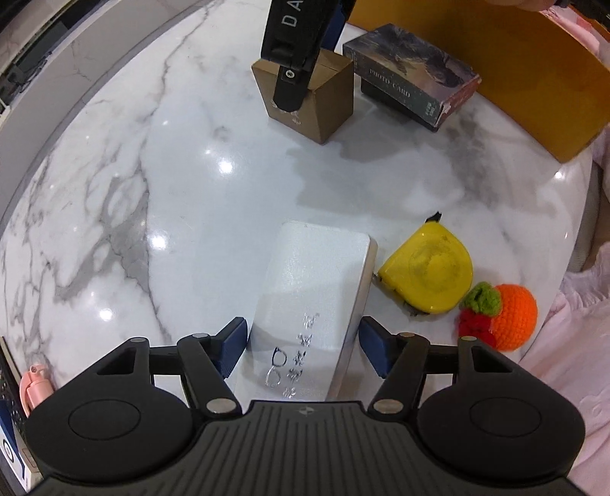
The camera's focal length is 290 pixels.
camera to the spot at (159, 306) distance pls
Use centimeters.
About 18.2 centimeters
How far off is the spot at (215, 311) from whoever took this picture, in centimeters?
About 17.6 centimeters
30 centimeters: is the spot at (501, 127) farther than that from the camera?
Nope
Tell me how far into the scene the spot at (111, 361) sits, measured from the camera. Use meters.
About 0.071 meters
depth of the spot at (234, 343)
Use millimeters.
About 116 millimeters
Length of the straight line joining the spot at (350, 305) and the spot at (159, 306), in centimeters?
About 13.8 centimeters
